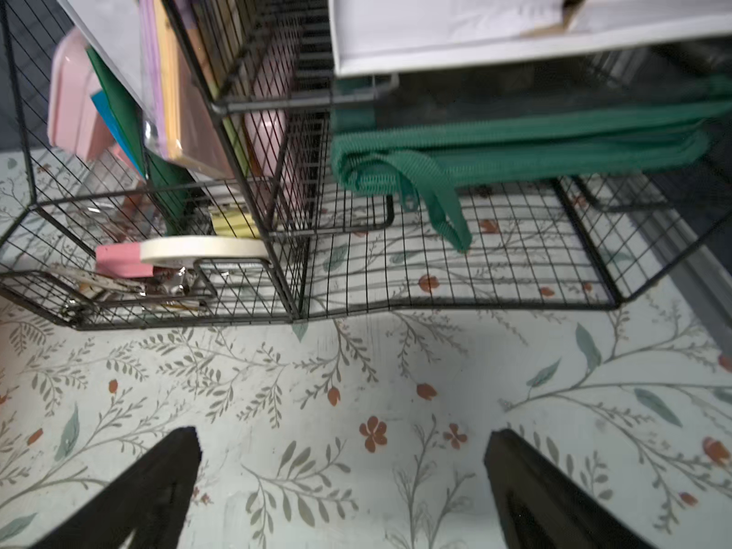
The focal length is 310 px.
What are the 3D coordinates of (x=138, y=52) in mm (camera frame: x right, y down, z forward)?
(-127, -115, 160)

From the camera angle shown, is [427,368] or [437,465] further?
[427,368]

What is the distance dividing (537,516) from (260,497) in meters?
0.149

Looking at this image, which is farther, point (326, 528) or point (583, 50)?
point (326, 528)

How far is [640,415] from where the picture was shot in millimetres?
183

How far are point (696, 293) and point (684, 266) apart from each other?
0.066 ft

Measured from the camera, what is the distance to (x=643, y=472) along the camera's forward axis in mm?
169

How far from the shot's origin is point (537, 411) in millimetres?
186

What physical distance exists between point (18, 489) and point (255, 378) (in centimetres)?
15.0

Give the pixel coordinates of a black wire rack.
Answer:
(158,293)

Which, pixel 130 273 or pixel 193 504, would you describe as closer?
pixel 193 504

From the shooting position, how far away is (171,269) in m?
0.234

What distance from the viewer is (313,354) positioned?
0.210 metres

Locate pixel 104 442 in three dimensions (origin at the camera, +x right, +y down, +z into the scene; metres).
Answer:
(-0.167, 0.100, 0.186)

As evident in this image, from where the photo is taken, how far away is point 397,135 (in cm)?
13.6

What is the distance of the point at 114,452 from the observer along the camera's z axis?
0.600ft

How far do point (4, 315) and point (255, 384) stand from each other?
0.241 m

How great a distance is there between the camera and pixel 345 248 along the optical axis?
0.253 metres
